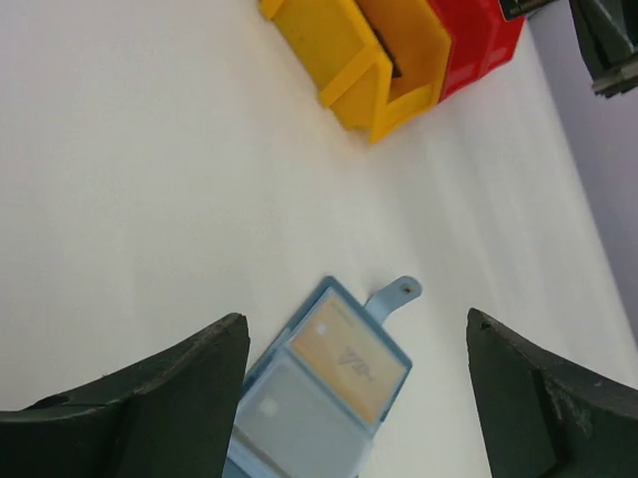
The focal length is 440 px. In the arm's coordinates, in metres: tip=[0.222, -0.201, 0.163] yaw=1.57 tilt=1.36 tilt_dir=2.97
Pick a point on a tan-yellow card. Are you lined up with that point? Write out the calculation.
Tan-yellow card: pixel (336, 344)
Going straight down, the gripper lands at: (204, 382)
Error right in the picture ~ 0.089 m
Error up in the picture ~ 0.036 m
Picture right, in the arm's axes = (cos(yaw), sin(yaw)) = (cos(1.57), sin(1.57)) = (0.001, 1.000)
Picture up, in the arm's axes = (-sin(yaw), cos(yaw)) = (-1.000, 0.001)
Move = error right * picture right + error up * picture up = 0.089 * (0.001, 1.000) + 0.036 * (-1.000, 0.001) = (-0.036, 0.089) m
New position = tip + move = (0.222, -0.201) + (-0.036, 0.089) = (0.186, -0.112) m
Distance to move = sqrt((-0.036)**2 + 0.089**2) = 0.096 m
Lined up (within 0.02 m)? 0.096 >= 0.02, so no
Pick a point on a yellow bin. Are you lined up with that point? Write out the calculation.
Yellow bin: pixel (331, 36)
Going straight down, the gripper lands at: (204, 382)
Error right in the picture ~ 0.041 m
Error up in the picture ~ 0.272 m
Picture right, in the arm's axes = (cos(yaw), sin(yaw)) = (cos(1.57), sin(1.57)) = (0.001, 1.000)
Picture up, in the arm's axes = (-sin(yaw), cos(yaw)) = (-1.000, 0.001)
Move = error right * picture right + error up * picture up = 0.041 * (0.001, 1.000) + 0.272 * (-1.000, 0.001) = (-0.272, 0.041) m
New position = tip + move = (0.222, -0.201) + (-0.272, 0.041) = (-0.050, -0.160) m
Distance to move = sqrt((-0.272)**2 + 0.041**2) = 0.275 m
Lined up (within 0.02 m)? 0.275 >= 0.02, so no
